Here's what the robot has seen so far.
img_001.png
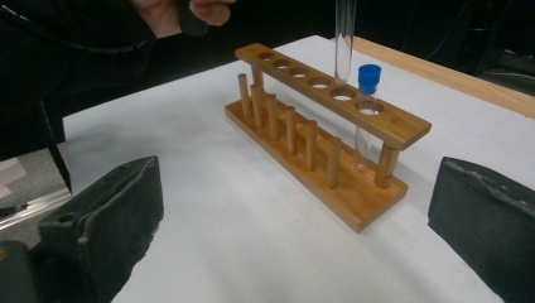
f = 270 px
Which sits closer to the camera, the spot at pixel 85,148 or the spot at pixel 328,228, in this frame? spot at pixel 328,228
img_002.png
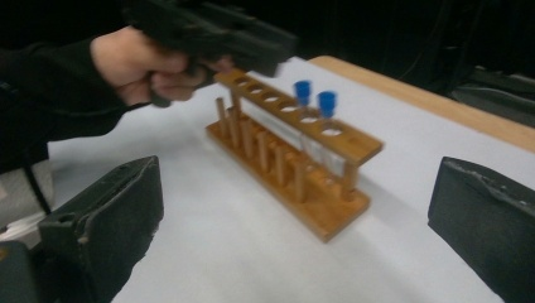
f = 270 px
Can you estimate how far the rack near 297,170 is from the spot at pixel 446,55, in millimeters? 1612
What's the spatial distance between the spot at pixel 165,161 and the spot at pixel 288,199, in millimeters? 185
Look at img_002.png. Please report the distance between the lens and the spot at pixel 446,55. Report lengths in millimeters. 1452
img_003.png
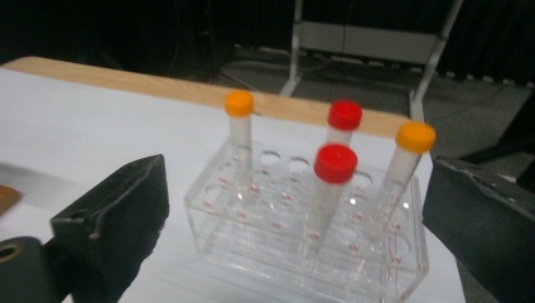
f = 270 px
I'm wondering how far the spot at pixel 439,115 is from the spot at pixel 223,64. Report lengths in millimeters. 1396
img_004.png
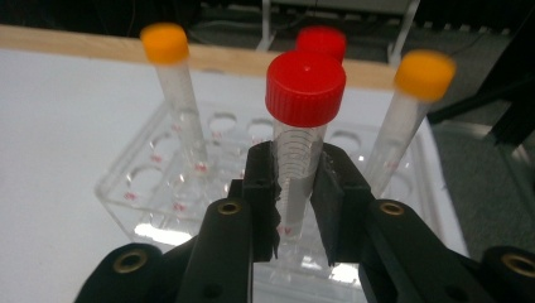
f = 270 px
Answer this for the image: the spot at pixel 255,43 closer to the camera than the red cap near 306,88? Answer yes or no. no
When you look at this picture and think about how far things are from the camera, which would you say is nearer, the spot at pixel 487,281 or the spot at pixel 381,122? spot at pixel 487,281
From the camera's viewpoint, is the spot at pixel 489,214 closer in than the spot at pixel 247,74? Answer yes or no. no
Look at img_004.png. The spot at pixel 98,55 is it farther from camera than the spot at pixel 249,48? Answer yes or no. no
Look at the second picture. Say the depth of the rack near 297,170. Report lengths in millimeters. 256
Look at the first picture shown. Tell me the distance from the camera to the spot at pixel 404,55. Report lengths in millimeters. 539
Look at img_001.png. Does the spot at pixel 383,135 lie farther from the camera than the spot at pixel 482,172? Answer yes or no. yes
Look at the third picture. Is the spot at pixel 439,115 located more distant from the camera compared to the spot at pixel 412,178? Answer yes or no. yes
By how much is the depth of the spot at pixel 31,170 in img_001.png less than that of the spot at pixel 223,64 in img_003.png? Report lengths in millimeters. 587
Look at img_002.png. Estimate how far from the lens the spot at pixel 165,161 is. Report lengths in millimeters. 372
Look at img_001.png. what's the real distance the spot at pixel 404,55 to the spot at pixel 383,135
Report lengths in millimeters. 419
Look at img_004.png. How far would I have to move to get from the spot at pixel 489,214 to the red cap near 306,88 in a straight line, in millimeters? 1130
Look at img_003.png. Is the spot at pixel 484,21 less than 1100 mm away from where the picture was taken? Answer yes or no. no
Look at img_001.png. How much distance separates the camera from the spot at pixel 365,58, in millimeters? 493
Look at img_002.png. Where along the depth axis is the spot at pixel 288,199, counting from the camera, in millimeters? 286
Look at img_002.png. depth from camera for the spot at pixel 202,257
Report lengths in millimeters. 257
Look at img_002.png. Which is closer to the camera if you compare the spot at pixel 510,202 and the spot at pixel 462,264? spot at pixel 510,202
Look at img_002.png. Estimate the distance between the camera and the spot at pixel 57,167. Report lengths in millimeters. 382
